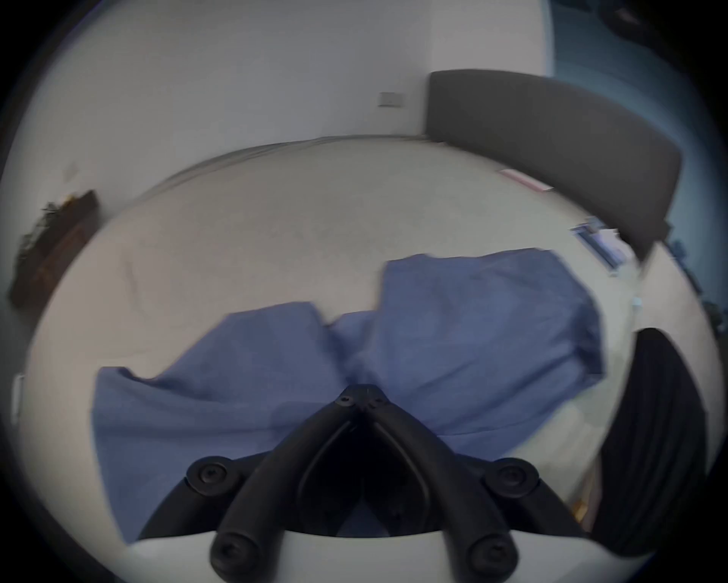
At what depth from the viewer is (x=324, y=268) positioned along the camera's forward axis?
8.45 inches

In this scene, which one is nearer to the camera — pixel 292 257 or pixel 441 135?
pixel 292 257

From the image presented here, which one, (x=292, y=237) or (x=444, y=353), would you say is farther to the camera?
(x=292, y=237)

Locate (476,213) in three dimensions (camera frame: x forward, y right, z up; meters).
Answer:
(0.324, 0.193, 0.135)

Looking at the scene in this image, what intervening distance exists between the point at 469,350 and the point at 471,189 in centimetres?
42.3

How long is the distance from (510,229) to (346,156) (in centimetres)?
54.1

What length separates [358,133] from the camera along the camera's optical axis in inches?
43.67

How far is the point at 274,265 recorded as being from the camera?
219 millimetres

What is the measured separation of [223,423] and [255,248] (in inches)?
7.91

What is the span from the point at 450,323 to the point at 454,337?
0.013 m

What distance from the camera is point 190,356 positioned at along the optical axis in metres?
0.130

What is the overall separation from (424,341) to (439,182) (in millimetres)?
418

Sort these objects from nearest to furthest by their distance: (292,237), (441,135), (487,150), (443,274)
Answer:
(443,274) < (292,237) < (487,150) < (441,135)

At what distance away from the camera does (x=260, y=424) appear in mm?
107

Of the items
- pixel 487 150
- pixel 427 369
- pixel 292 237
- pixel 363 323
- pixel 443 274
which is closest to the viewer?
pixel 427 369

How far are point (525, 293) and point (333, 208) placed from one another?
0.281m

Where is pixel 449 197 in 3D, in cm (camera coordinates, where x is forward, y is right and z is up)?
(36.6, 16.3, 18.2)

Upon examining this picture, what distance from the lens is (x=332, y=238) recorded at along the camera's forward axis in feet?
0.828

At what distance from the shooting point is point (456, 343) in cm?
14.3

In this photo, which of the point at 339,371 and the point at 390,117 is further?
the point at 390,117

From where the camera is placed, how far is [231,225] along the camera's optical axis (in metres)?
0.291

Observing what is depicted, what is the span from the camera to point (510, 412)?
0.351ft

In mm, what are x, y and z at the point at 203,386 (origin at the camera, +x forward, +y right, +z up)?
(117, -116, -68)
